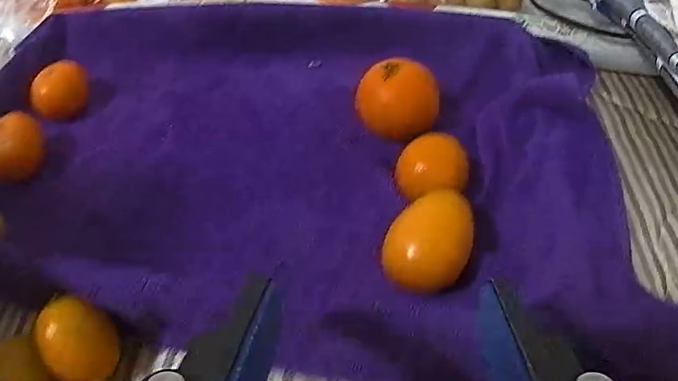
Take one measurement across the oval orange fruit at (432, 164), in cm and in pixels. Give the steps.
Physical size: about 3.2 cm
Edge pixels: (394, 171), (467, 158)
Size in pixels = sqrt((467 - 394)^2 + (171 - 158)^2) = 74 px
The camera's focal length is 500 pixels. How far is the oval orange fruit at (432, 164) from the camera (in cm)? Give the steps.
Depth = focal length * physical size / size in pixels = 500 * 3.2 / 74 = 21.6 cm
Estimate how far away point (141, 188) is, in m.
0.223
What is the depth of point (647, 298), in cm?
15.1
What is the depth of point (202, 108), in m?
0.268
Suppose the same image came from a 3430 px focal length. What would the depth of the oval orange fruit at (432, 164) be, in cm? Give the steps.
Depth = focal length * physical size / size in pixels = 3430 * 3.2 / 74 = 148.3 cm
